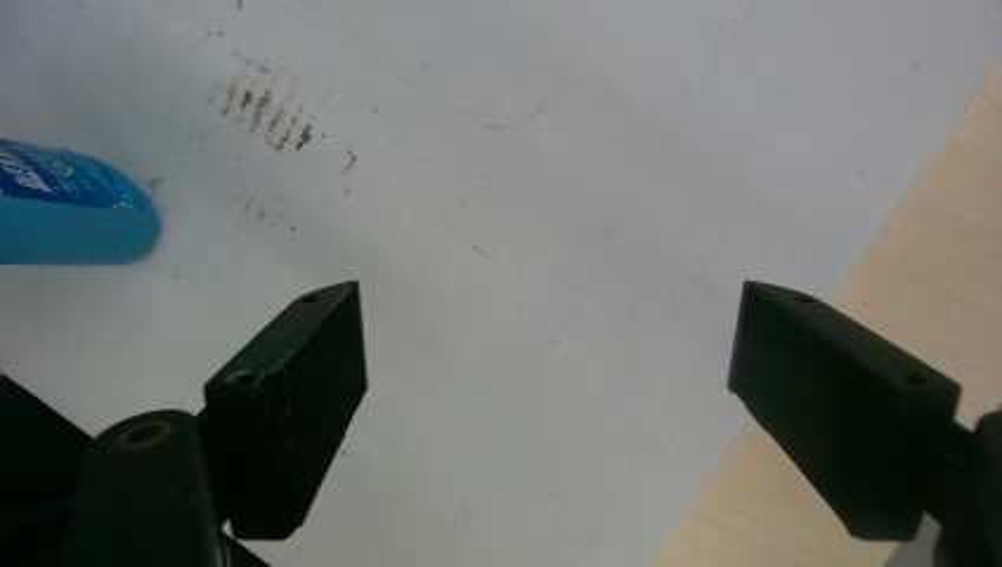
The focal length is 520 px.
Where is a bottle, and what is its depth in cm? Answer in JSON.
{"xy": [72, 218], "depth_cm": 26.1}
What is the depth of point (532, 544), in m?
0.30
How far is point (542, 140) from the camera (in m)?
0.30
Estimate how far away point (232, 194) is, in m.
0.32
